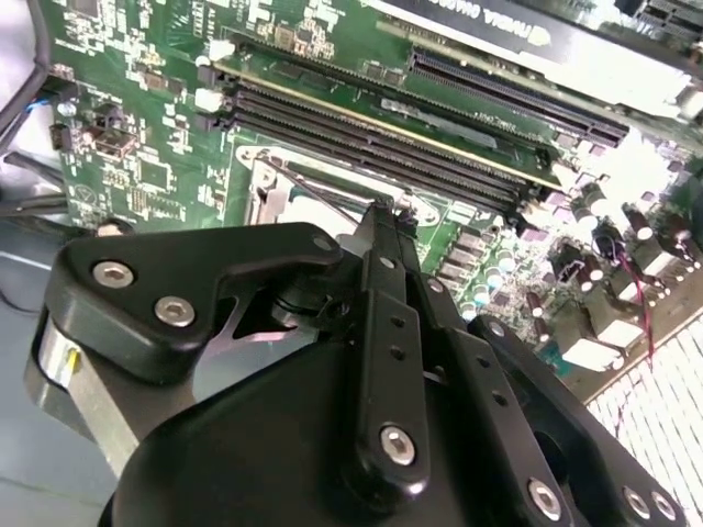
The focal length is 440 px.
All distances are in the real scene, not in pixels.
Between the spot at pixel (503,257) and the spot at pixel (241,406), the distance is 18 centimetres.
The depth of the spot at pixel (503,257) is 22 centimetres.
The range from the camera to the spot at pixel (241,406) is 7 centimetres.
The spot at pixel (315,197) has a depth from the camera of 21 centimetres.
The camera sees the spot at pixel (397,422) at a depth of 7 centimetres.
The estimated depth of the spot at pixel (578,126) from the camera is 17 centimetres.
